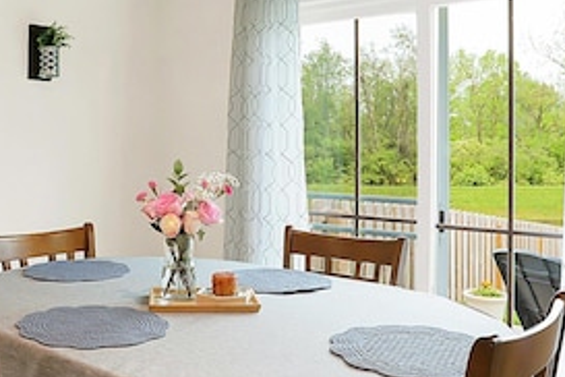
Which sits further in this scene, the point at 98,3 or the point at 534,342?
the point at 98,3

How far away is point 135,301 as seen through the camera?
2.05m

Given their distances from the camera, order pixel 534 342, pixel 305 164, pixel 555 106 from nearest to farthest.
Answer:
pixel 534 342 < pixel 555 106 < pixel 305 164

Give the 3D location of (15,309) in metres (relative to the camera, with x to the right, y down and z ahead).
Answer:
(-0.74, 0.34, 1.91)

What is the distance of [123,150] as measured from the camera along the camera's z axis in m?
3.91

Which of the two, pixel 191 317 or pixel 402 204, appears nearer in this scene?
pixel 191 317

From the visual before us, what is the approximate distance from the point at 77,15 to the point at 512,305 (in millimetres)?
2465

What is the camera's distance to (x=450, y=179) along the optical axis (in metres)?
3.25

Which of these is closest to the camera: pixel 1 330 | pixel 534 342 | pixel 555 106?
pixel 534 342

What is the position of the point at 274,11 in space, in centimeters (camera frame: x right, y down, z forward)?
(-5, -86, 344)

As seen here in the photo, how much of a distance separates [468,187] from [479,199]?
0.23ft

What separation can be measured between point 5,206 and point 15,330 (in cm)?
170

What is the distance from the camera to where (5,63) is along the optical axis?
3.23 meters

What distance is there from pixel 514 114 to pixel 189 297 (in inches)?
66.9

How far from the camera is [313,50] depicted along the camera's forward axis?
3.60m

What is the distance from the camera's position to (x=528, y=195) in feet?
10.0

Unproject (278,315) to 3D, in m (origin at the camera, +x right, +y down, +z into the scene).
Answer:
(-0.02, 0.34, 1.98)

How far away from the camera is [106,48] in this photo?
3772mm

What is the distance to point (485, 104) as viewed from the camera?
3.14m

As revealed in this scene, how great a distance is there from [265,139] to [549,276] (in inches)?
52.7

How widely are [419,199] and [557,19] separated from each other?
91cm

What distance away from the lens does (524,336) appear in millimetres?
1402
